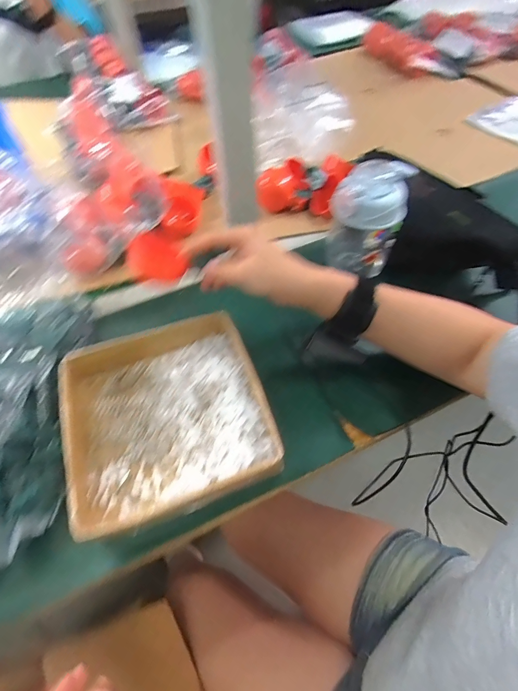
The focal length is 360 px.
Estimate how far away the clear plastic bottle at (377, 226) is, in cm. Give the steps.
Endpoints: (383, 159), (346, 271)
Physical span ~ 15.4 cm
Span in the image = sqrt((383 - 346)**2 + (271 - 159)**2) = 118 px
Distance = focal length * physical span / span in the image = 360 * 15.4 / 118 = 47.0 cm
